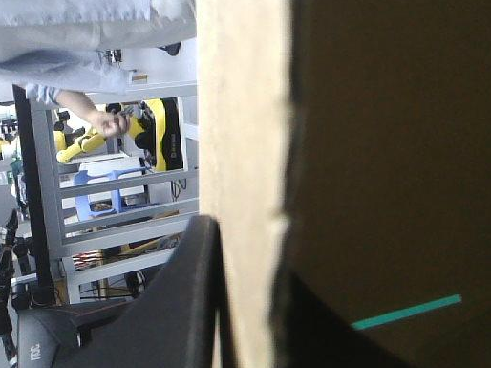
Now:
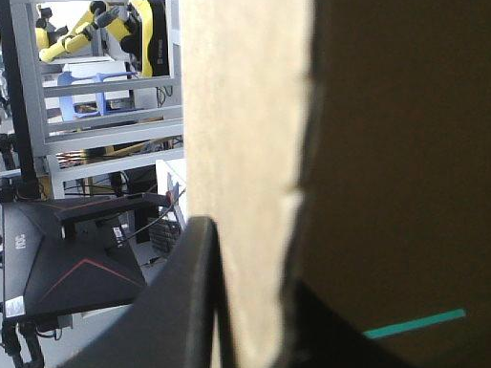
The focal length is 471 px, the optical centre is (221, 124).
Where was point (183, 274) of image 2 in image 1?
on the gripper
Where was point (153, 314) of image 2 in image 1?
on the gripper
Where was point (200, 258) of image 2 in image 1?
on the gripper
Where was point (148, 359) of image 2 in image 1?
on the gripper
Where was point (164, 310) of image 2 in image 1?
on the gripper
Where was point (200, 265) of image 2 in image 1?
on the gripper
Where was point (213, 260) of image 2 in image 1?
on the gripper
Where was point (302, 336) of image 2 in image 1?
on the gripper
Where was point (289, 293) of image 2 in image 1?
on the gripper
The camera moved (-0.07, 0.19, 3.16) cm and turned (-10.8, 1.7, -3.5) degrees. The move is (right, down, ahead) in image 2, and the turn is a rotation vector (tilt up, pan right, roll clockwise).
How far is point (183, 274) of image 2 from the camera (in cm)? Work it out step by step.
Same point in image 1: it moves with the camera, so can't triangulate
Depth ~ 8.7 cm
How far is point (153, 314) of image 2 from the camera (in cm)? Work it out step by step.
Same point in image 1: it moves with the camera, so can't triangulate
Depth ~ 7.4 cm
